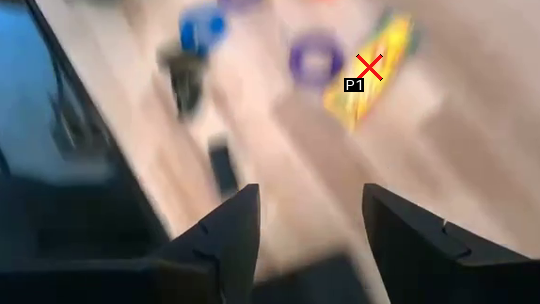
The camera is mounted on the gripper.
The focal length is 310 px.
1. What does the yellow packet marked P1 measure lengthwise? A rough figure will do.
Approximately 4 inches.
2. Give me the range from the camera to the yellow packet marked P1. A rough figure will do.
Approximately 10 inches.
